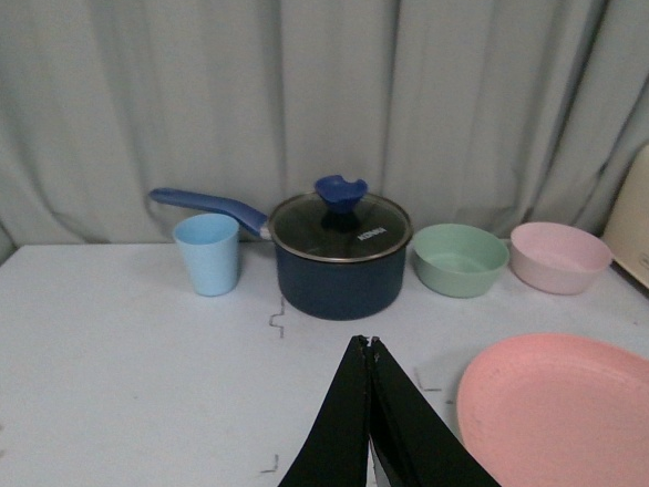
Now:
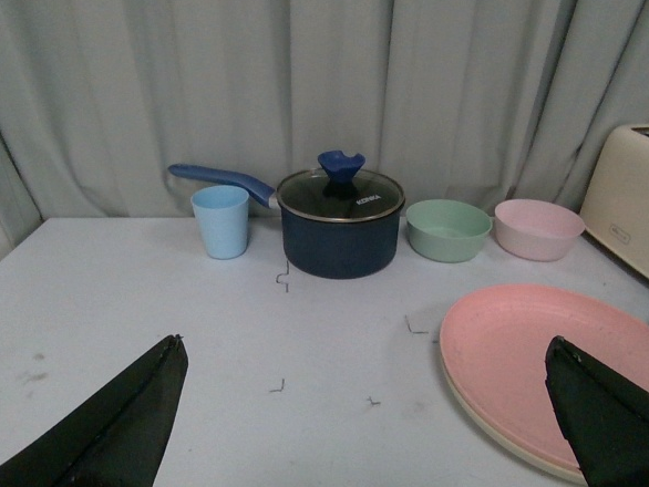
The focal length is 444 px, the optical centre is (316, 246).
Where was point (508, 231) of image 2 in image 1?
[527, 262]
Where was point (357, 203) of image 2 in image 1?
[359, 238]
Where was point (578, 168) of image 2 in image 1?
[602, 189]
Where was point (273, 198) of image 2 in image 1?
[265, 228]
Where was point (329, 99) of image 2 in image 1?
[327, 116]
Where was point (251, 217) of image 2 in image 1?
[242, 244]
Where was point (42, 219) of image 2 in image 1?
[15, 247]
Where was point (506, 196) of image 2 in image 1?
[523, 218]
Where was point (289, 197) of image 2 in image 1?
[283, 230]
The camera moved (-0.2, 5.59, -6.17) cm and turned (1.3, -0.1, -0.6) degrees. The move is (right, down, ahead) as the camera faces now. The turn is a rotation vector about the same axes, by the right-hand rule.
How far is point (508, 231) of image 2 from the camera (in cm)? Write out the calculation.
Match in image 1: (527, 262)
Lens distortion: small
Corrected for the turn = (527, 262) rotated by (-1.3, 0.1, 0.6) degrees = (528, 274)
Parallax in y = 274 − 231 = 43 px
Pixels from centre = 274 − 246 = 28 px
Depth = (focal length × move down − pixels from centre × move ahead) / parallax = (444 × 5.59 − 28 × (-6.17)) / 43 = (2481.96 − (-172.76)) / 43 = 2654.72 / 43 = 61.7 cm
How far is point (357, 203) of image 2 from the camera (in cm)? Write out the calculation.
Match in image 1: (359, 238)
Lens distortion: small
Corrected for the turn = (359, 238) rotated by (-1.3, 0.1, 0.6) degrees = (360, 249)
Parallax in y = 249 − 203 = 46 px
Pixels from centre = 249 − 246 = 3 px
Depth = (focal length × move down − pixels from centre × move ahead) / parallax = (444 × 5.59 − 3 × (-6.17)) / 46 = (2481.96 − (-18.51)) / 46 = 2500.47 / 46 = 54.4 cm
